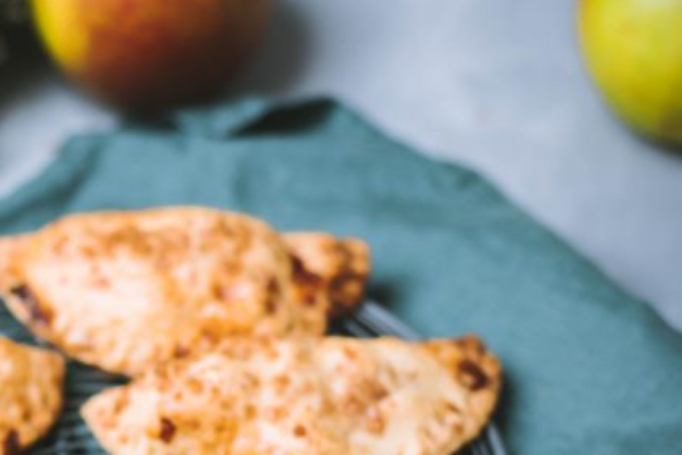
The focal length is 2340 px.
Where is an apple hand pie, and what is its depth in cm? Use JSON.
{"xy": [298, 414], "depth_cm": 68.5}
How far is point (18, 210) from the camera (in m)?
0.790
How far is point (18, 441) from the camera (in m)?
0.701
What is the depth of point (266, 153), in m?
0.797
